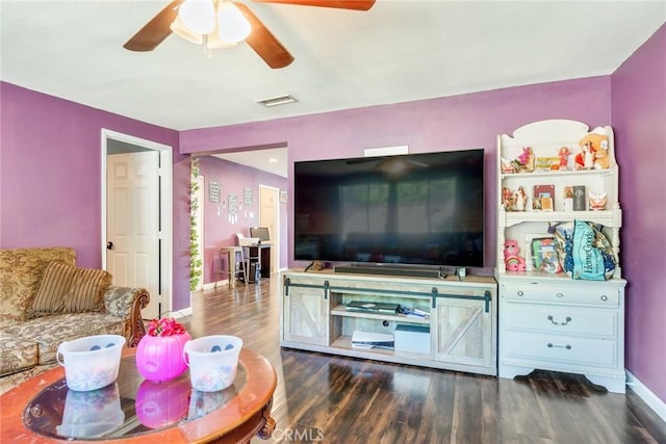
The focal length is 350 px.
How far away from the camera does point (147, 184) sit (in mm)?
4199

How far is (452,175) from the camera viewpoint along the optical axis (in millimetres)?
2861

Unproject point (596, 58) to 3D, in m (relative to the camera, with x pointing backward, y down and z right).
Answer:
(-2.46, -1.16, 1.88)

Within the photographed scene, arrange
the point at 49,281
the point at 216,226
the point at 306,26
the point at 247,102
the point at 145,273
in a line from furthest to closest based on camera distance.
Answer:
the point at 216,226, the point at 145,273, the point at 247,102, the point at 49,281, the point at 306,26

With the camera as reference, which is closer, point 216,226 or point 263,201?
point 216,226

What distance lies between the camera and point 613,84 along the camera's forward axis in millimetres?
2678

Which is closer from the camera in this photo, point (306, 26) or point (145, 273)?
point (306, 26)

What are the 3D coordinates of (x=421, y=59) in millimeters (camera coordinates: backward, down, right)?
(-2486, -1169, 641)

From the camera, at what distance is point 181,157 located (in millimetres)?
4434

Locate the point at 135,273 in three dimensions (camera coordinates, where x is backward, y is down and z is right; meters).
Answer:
(-4.21, 0.63, -2.40)

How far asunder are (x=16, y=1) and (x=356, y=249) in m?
2.72

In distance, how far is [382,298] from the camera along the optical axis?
321 centimetres

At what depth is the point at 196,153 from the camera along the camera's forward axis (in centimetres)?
439

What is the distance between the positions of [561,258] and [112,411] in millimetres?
2966

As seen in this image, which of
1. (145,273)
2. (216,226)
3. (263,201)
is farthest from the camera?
(263,201)

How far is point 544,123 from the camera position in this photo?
110 inches

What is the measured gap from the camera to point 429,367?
2754mm

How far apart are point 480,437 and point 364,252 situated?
165 cm

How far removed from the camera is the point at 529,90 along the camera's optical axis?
2.91 m

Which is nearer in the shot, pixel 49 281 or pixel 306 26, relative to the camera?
pixel 306 26

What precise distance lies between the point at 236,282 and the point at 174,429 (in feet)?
18.4

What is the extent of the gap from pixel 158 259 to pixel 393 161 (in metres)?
3.03

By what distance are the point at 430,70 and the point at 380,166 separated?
869 millimetres
